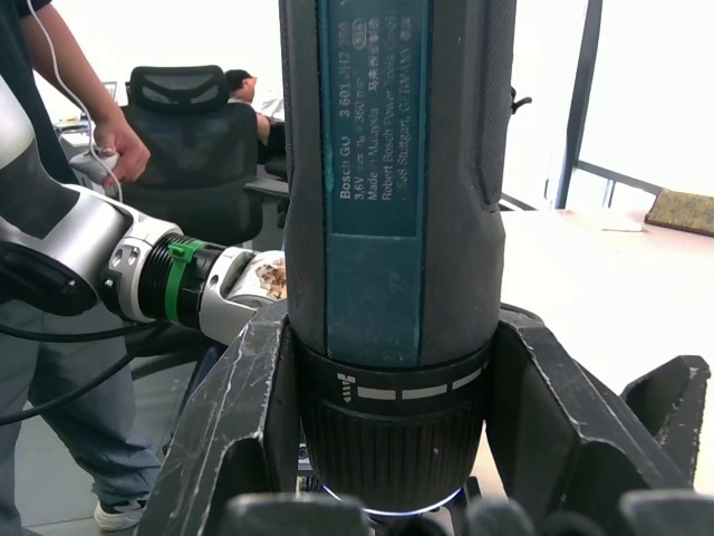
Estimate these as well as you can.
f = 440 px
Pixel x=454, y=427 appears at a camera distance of 7.6cm.
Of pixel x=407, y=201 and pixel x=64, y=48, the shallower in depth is pixel x=407, y=201.
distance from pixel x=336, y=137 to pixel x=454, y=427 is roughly 5.2cm
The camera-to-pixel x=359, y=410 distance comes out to 7.3cm.
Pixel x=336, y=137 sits 6.2cm from the camera.
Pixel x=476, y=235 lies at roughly 6.4cm from the camera.
